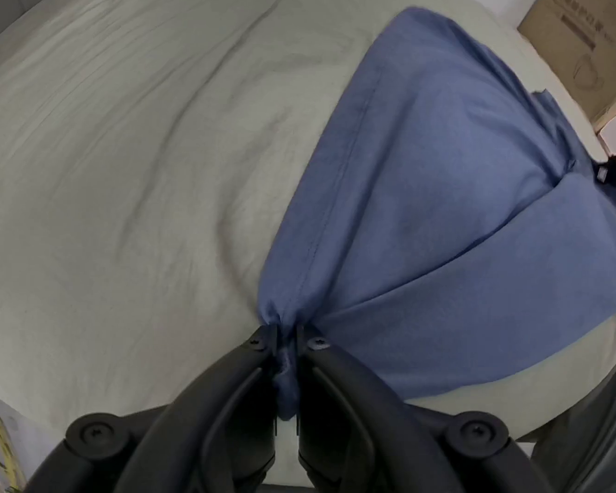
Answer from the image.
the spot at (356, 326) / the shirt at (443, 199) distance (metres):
0.093
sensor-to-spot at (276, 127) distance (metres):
0.140
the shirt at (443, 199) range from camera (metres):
0.149
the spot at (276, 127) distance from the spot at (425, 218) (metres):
0.101
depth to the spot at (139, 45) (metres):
0.143
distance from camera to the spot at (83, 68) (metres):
0.126
